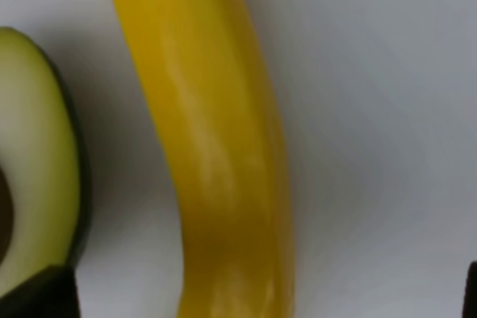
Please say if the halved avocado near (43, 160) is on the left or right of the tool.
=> Left.
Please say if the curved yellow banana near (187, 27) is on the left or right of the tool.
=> Left.
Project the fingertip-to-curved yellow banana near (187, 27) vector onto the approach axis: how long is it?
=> About 0.9 inches.
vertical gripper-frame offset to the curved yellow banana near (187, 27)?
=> Up 2.3 inches.
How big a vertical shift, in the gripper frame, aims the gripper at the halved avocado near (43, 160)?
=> Up 1.1 inches.
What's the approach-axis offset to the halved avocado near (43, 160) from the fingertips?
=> About 0.8 inches.
